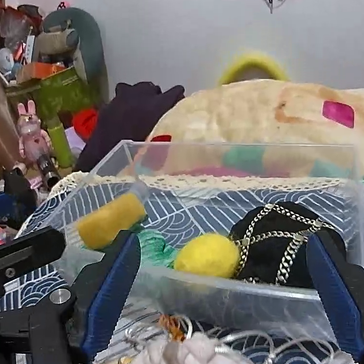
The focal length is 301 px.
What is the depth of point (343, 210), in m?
0.286
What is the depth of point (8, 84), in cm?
138.9
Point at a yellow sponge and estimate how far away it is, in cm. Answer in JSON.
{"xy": [111, 222], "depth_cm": 22.4}
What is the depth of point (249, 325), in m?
0.192
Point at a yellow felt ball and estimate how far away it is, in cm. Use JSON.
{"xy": [208, 256], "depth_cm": 20.2}
